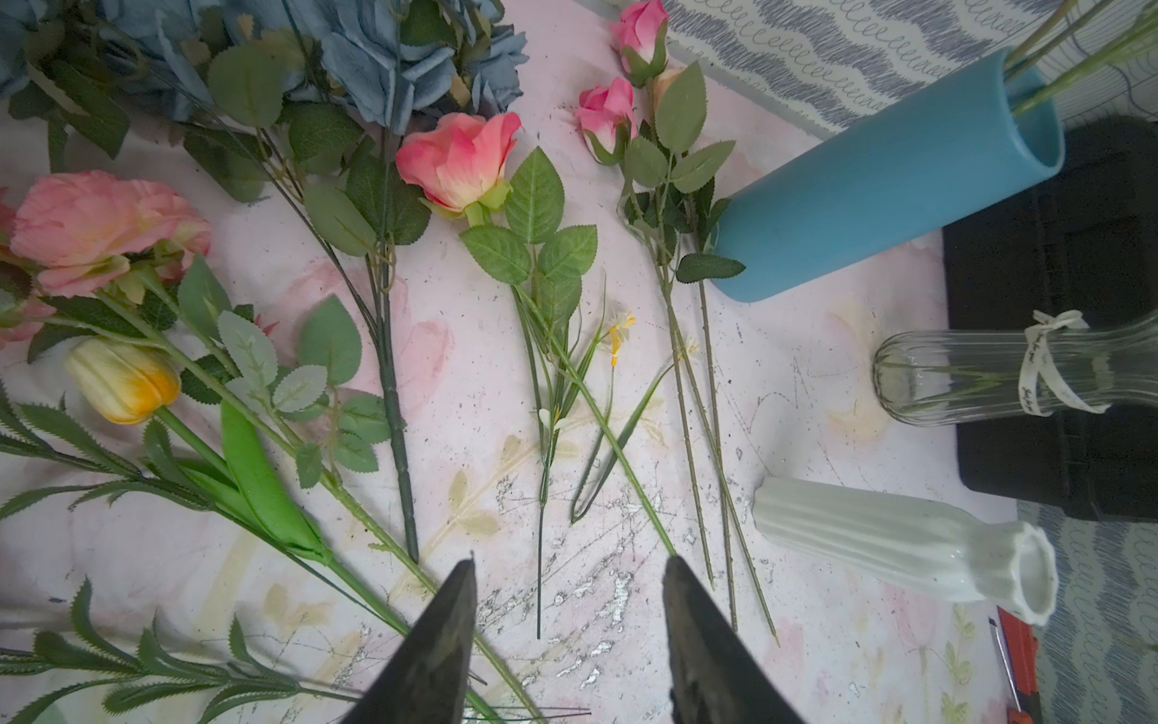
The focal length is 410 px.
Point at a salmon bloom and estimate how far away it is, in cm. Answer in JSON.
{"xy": [94, 231], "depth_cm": 18.1}
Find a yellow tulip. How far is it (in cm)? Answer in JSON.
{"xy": [121, 379], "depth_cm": 19.8}
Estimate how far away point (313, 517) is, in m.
0.249
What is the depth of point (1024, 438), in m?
0.465
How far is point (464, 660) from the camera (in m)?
0.084
